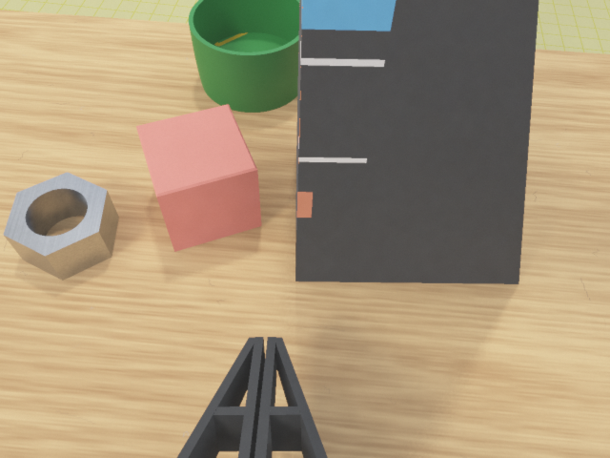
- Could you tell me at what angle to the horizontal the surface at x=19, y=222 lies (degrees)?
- About 0°.
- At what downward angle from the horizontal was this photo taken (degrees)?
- About 55°.
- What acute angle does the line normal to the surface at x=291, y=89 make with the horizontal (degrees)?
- About 4°.
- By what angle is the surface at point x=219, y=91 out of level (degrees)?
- About 86°.
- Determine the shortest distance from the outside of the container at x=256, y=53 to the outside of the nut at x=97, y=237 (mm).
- About 58 mm.
